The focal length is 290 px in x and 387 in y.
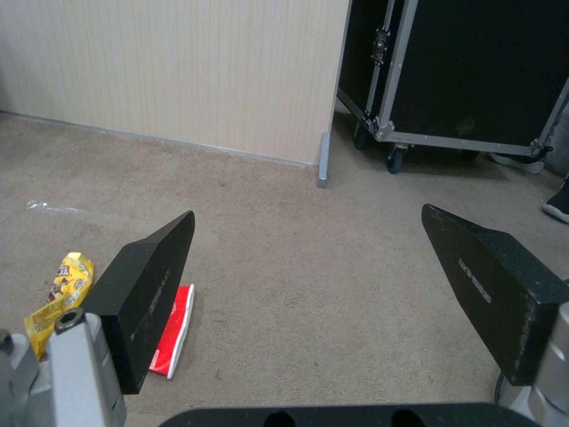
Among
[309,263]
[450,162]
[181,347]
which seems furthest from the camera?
[450,162]

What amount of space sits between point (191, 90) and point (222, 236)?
469mm

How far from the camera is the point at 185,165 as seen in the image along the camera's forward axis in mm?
1011

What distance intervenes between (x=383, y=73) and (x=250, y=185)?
59.9 centimetres

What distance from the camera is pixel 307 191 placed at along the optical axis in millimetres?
1022

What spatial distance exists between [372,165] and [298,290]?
716mm

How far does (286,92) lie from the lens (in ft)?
3.358

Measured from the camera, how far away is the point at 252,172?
1.053 metres

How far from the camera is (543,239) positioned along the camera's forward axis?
1055 mm

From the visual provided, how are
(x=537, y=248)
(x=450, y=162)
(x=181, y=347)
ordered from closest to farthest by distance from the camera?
(x=181, y=347)
(x=537, y=248)
(x=450, y=162)

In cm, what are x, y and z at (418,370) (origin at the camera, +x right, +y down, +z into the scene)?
(27.4, 24.3, 59.7)

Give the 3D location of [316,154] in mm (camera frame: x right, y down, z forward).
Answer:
(120, -177, 1143)

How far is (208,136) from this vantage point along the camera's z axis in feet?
3.641

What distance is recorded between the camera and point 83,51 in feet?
3.176

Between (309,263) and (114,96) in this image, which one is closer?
(309,263)

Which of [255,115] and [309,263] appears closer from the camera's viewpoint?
[309,263]

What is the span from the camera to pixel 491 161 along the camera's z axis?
1.532 meters

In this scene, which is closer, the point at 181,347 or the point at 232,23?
the point at 181,347

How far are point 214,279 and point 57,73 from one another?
86.1 centimetres

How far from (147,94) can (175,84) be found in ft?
0.368

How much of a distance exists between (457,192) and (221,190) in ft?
3.180

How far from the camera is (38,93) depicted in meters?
1.042

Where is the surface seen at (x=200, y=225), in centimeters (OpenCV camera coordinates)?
(-23.8, 2.3, 80.5)
